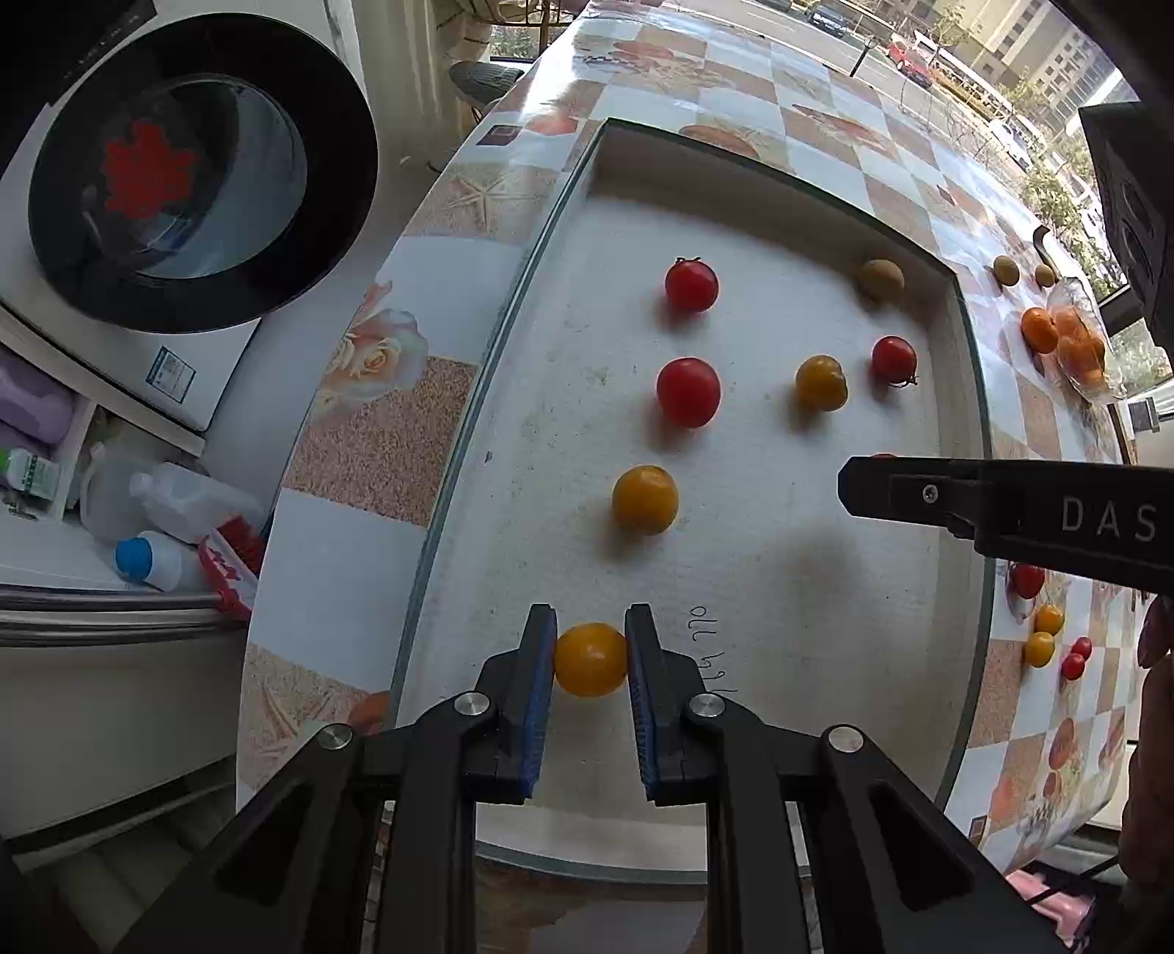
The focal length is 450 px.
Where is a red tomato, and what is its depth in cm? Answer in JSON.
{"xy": [687, 385], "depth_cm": 14.3}
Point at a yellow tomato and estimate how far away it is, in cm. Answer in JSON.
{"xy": [593, 650], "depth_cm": 11.3}
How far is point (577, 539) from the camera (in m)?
0.15
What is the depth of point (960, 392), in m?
0.17
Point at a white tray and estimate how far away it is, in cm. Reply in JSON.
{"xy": [817, 614], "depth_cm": 15.1}
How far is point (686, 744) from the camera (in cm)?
7.1
